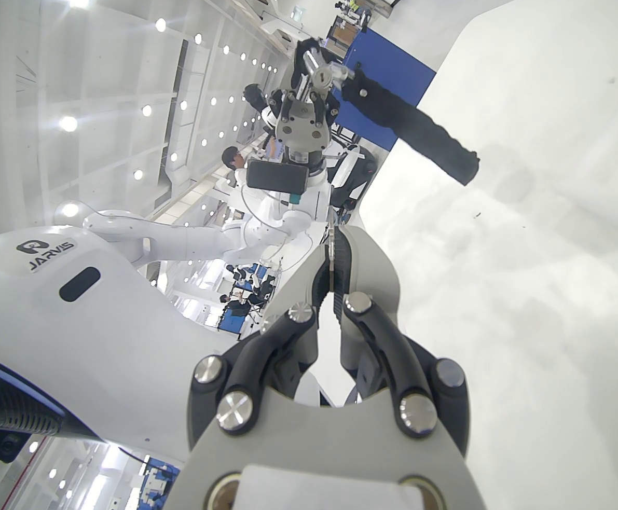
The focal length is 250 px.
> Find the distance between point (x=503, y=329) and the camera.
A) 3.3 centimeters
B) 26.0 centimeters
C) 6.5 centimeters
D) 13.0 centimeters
B
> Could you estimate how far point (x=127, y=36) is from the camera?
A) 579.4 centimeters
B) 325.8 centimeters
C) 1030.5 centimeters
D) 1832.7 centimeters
B
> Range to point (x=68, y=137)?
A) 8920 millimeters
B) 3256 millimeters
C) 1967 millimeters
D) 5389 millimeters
B
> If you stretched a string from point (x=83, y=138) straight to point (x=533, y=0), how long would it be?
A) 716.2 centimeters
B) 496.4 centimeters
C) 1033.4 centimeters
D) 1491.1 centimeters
B
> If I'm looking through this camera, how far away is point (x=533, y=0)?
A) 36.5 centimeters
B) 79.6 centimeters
A
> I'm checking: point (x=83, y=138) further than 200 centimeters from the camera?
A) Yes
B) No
A
